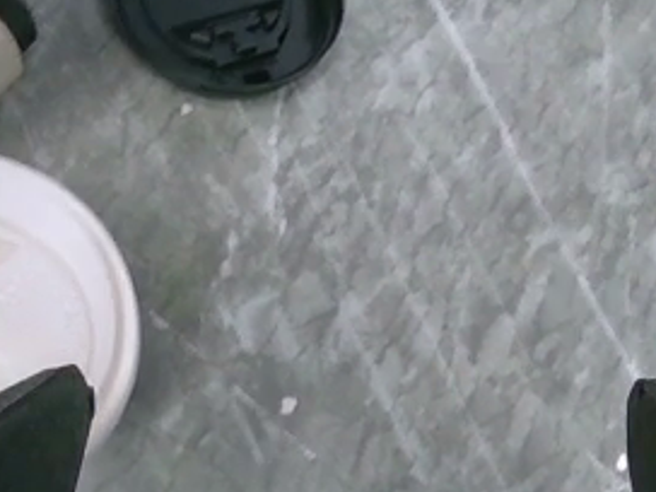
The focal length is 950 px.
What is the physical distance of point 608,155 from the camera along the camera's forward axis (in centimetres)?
42.2

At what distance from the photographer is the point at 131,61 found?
37.4 centimetres

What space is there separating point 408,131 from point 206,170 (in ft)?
0.287

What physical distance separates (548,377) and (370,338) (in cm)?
7.8

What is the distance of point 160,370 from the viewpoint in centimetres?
34.3

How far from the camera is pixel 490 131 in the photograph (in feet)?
1.340

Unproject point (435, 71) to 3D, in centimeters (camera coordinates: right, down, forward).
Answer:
(4.7, -7.5, 41.0)

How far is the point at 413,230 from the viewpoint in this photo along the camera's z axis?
1.264ft

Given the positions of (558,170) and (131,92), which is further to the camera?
(558,170)

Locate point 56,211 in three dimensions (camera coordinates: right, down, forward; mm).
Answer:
(-65, -8, 232)

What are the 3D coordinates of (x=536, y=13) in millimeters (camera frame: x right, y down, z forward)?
(96, -107, 433)

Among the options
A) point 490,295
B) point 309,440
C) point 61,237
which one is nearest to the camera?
point 61,237

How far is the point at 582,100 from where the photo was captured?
42.6cm

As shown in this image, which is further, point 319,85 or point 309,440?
point 319,85

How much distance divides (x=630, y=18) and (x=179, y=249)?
24.6 centimetres

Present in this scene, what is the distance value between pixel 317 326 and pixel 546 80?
15.9 centimetres

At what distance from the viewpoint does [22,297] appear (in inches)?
8.87

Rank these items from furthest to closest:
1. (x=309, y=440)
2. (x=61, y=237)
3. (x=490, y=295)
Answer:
(x=490, y=295) > (x=309, y=440) > (x=61, y=237)

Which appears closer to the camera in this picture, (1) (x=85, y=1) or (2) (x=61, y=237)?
(2) (x=61, y=237)

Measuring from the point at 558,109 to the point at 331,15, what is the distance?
0.111 metres

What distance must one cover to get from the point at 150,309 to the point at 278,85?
101 mm

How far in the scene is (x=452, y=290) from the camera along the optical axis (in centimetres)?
38.2

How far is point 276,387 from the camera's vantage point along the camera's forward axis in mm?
352
